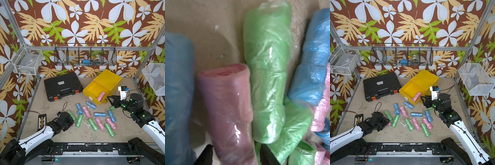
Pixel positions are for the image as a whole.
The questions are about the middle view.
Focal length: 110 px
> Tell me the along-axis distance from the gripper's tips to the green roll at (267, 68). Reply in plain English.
In the pointing direction, the distance still to close between the jaws and the green roll at (267, 68) is 0.023 m.
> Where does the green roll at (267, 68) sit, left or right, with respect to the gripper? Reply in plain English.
The green roll at (267, 68) is positioned to the gripper's right.
